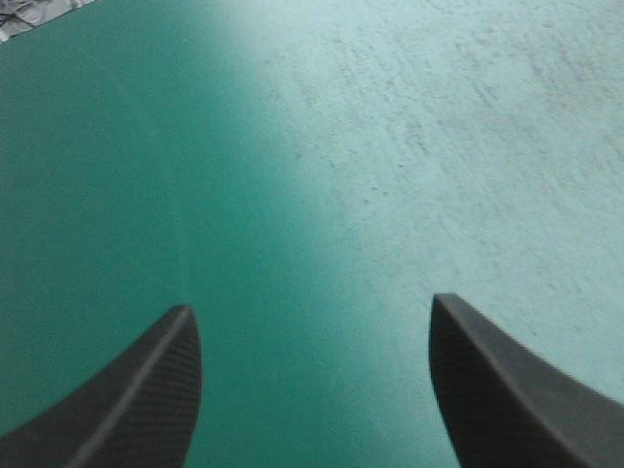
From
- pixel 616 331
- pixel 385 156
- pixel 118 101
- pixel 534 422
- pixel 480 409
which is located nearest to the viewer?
pixel 534 422

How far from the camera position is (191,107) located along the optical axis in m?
0.516

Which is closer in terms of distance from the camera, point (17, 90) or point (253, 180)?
point (253, 180)

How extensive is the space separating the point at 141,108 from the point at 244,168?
0.158 m

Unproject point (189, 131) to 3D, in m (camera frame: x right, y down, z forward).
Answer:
(-0.121, -0.102, 0.501)

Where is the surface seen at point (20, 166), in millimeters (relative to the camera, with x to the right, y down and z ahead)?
(-310, -72, 541)

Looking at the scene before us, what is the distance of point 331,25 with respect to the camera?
0.520 meters

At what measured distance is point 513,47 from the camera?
0.447 metres

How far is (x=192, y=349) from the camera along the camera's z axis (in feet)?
0.373

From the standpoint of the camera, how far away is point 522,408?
0.245 feet

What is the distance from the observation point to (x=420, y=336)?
355 millimetres

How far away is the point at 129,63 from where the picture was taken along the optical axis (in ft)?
1.886

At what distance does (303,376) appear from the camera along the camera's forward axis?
363mm

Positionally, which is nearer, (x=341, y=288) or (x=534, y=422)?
(x=534, y=422)

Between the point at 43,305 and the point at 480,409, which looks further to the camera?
the point at 43,305

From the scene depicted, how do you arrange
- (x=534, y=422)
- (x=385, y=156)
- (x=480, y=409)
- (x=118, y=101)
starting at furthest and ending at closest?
1. (x=118, y=101)
2. (x=385, y=156)
3. (x=480, y=409)
4. (x=534, y=422)

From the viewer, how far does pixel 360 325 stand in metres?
0.368

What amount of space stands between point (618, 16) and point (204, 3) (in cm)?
42.9

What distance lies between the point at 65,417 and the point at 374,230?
335 mm

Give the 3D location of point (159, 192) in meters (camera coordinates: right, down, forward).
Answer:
(-0.142, -0.039, 0.474)

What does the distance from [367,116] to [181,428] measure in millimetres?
383

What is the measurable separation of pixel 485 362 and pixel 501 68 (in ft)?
1.346

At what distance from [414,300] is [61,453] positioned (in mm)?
318
